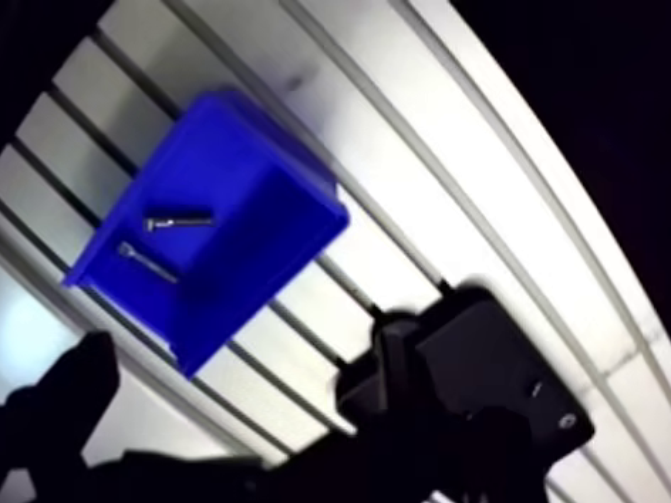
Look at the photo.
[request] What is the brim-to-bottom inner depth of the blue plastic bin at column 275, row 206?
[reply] 7cm
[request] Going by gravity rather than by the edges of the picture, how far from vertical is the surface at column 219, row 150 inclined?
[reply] 88 deg
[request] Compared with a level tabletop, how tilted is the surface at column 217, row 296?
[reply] 76 deg
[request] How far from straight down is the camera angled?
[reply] 25 deg
